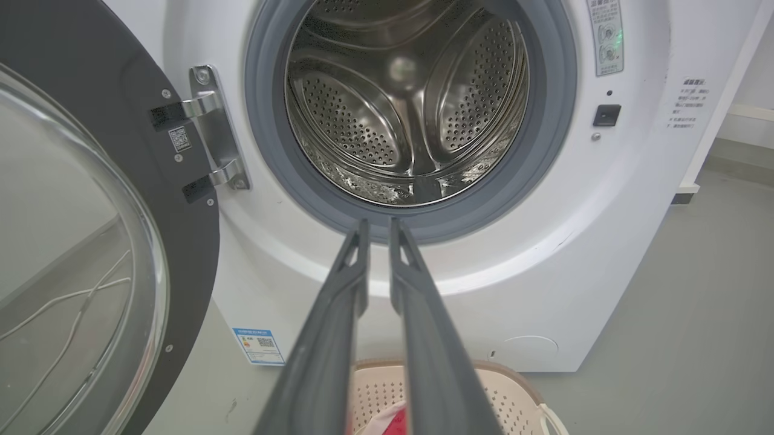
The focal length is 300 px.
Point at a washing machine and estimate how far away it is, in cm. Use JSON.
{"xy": [230, 125], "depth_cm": 33.1}
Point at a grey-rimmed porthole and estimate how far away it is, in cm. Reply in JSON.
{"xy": [409, 125], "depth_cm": 71.7}
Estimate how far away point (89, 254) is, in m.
0.233
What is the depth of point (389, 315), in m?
0.459
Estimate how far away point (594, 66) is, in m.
0.278
